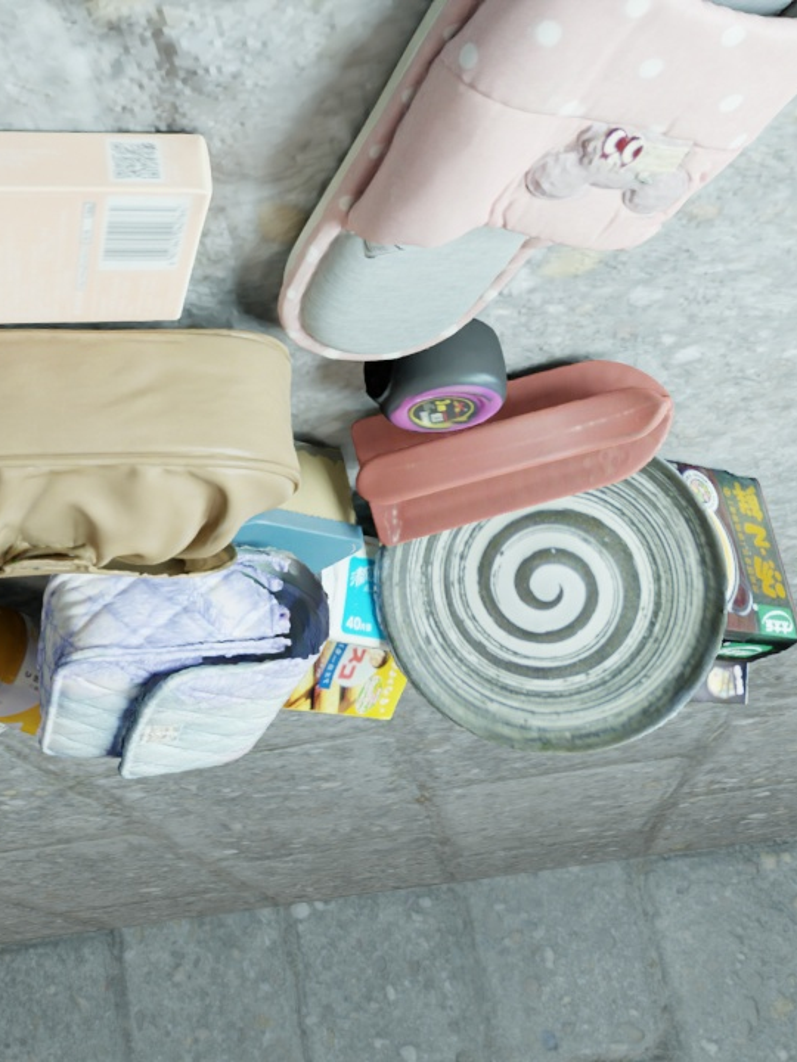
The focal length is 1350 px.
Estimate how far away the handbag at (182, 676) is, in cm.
70.7
